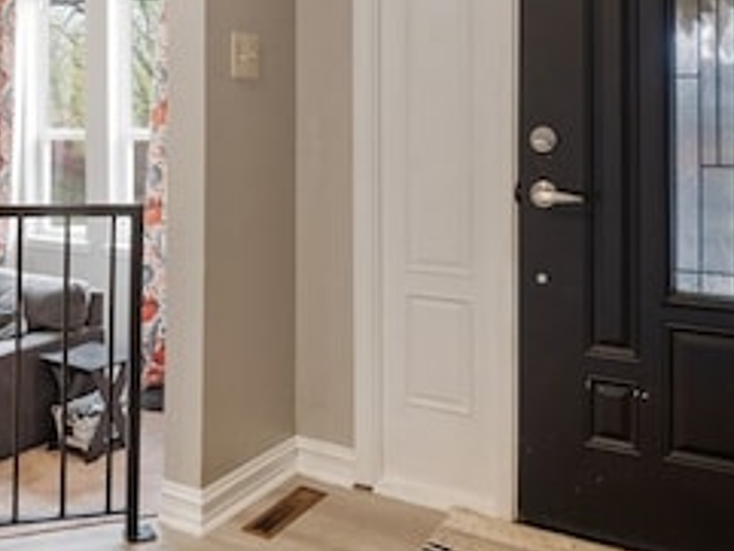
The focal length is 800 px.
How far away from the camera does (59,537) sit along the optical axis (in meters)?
2.24

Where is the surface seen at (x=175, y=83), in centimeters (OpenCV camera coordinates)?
(-53, -53, 212)

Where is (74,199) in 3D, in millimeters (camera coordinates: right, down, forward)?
(-1959, -503, 5104)

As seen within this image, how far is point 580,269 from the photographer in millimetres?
2283

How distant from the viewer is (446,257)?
243 cm

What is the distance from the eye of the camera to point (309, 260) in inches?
102

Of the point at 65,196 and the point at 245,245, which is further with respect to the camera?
the point at 65,196

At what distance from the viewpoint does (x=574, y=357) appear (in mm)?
2330

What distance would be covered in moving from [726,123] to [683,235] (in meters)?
0.29

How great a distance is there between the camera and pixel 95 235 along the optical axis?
16.4 ft

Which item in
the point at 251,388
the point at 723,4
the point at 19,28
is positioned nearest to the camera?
the point at 723,4

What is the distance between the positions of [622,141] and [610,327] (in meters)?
0.48

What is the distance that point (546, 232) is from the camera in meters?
2.30

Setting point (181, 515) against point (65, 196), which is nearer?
point (181, 515)

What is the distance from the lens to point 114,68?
4784 mm

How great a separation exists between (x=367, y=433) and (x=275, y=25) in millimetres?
1268

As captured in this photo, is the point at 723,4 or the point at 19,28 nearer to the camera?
the point at 723,4

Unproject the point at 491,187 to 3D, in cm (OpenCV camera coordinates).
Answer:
(33, -26, 233)

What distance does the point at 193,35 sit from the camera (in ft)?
6.76

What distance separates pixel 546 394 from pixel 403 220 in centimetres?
59

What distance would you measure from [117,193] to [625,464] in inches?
142

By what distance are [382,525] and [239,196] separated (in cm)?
98

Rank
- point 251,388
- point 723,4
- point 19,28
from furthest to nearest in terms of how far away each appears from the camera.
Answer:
point 19,28, point 251,388, point 723,4
